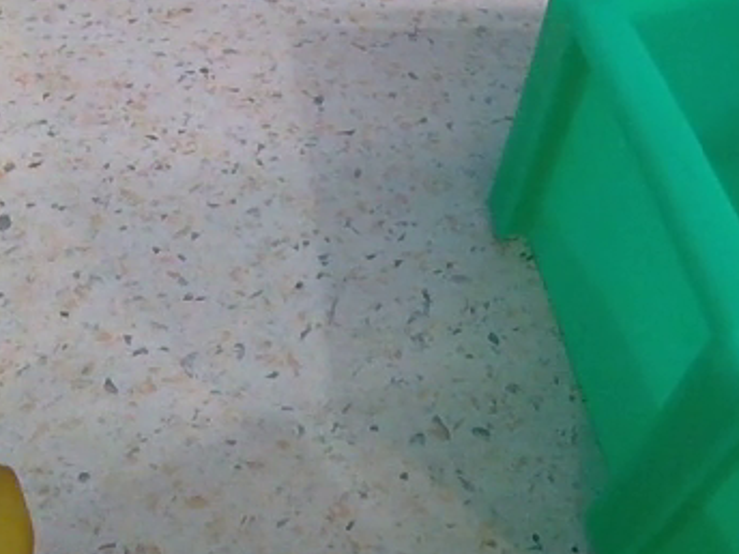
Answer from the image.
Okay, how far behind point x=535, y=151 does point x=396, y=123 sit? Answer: Point x=396, y=123 sits deeper in the scene than point x=535, y=151, by 2.4in.
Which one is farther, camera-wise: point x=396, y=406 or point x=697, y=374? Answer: Of the pair point x=396, y=406 and point x=697, y=374, the one farther out is point x=396, y=406.
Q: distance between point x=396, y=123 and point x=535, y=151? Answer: Between point x=396, y=123 and point x=535, y=151, the distance is 2.8in.
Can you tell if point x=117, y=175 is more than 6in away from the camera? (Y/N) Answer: Y.
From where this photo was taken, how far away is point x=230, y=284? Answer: The distance between the lens and point x=230, y=284 is 8.3in.
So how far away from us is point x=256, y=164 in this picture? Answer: The estimated depth of point x=256, y=164 from the camera is 9.3in.
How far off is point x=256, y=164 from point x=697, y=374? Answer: The vector from point x=697, y=374 to point x=256, y=164 has a length of 5.7in.
